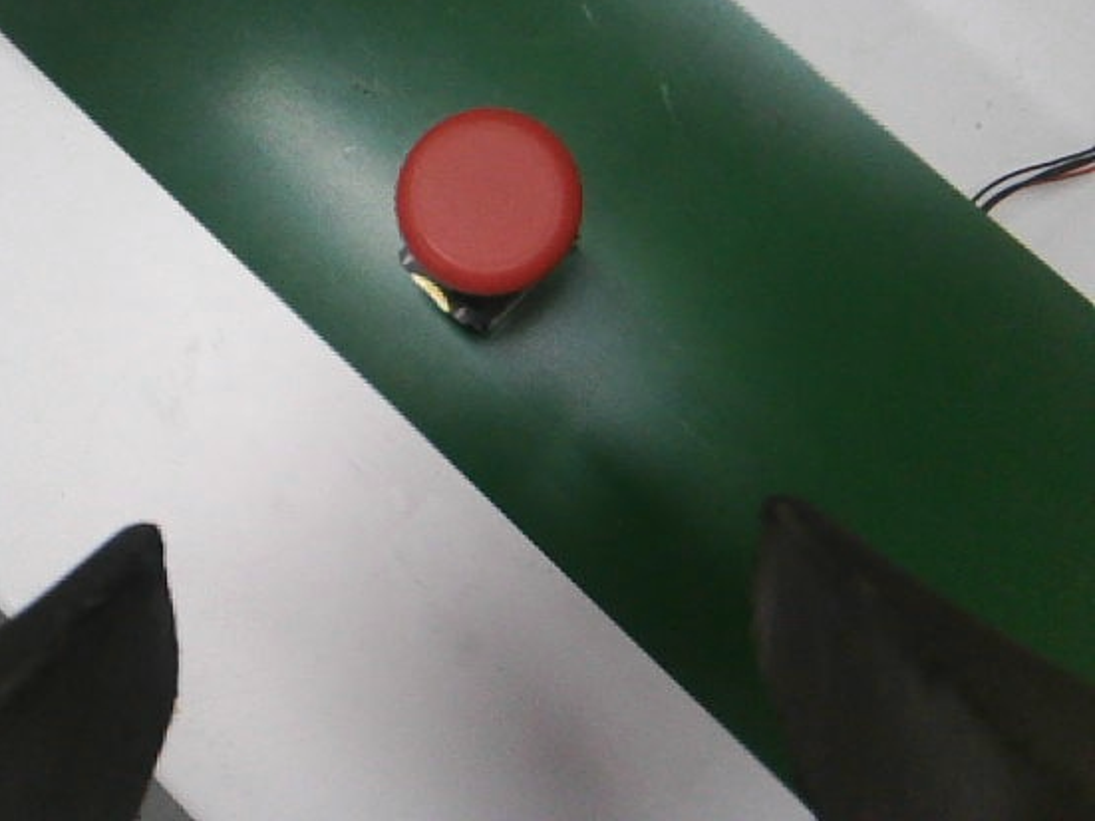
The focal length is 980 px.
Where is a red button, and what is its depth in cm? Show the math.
Position in the image: (487, 183)
Edge pixels: (489, 108), (489, 295)
Size in pixels = 295 - 108 = 187 px
Real size ≈ 3.6 cm
Depth = focal length × real size / size in pixels = 980 × 3.6 / 187 = 18.9 cm
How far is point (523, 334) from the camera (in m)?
0.266
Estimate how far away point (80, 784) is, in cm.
8.8
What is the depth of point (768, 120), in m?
0.267
